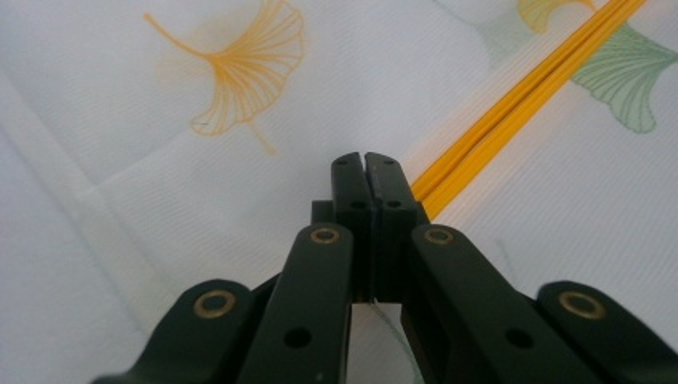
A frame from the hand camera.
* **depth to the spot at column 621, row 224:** 0.116 metres
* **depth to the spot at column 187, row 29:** 0.130 metres
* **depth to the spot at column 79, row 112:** 0.122 metres
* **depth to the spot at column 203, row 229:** 0.116 metres
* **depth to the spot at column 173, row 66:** 0.127 metres
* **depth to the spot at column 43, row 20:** 0.127 metres
